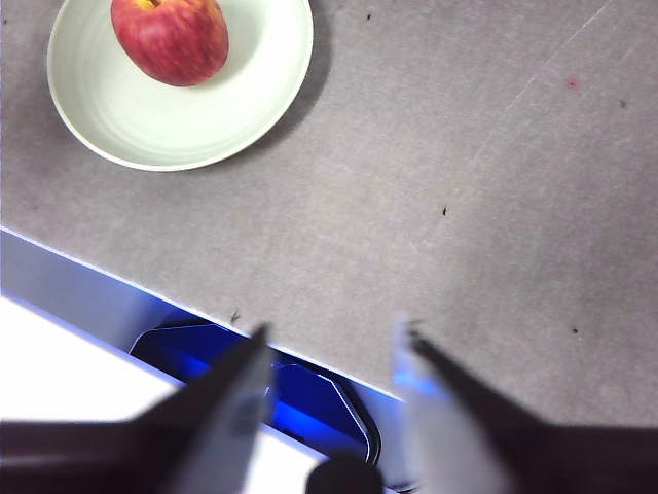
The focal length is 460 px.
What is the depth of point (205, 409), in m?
0.083
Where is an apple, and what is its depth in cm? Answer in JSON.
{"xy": [175, 38], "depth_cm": 29.8}
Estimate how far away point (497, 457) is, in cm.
7.1
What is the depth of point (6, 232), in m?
0.348
